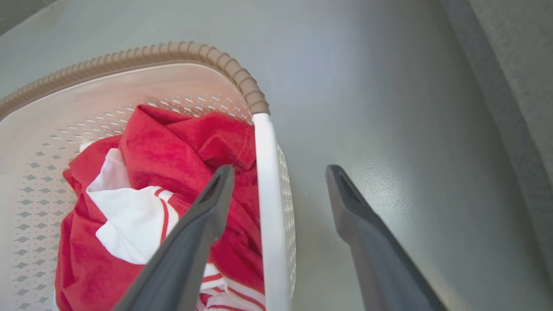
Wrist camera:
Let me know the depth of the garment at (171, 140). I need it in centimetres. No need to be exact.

Around 19 centimetres

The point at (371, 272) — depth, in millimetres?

Around 67 millimetres

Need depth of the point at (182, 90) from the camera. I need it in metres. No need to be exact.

Around 0.17 metres

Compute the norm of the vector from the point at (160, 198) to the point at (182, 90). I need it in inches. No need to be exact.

Around 3 inches

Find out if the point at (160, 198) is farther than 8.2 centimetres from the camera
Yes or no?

Yes

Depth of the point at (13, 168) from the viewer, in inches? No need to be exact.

Around 8 inches

